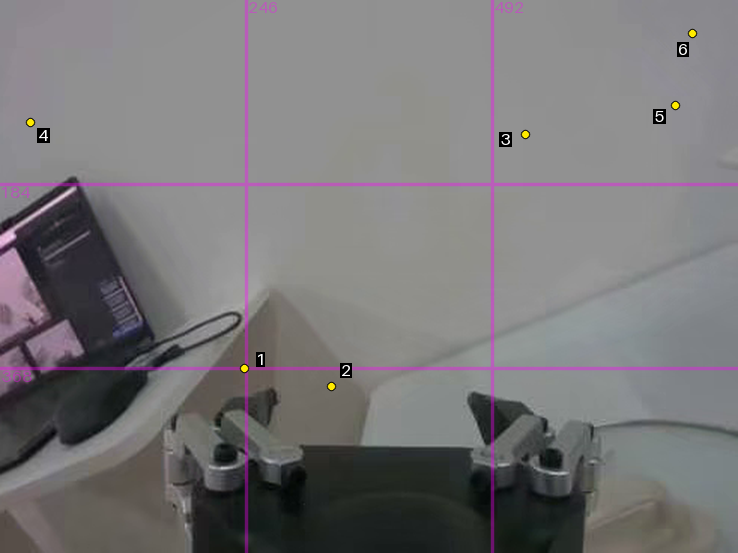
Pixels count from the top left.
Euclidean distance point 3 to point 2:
44.2cm.
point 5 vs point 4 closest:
Point 5.
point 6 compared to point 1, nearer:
Point 6.
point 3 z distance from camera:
59.4cm.
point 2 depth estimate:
74.6cm.
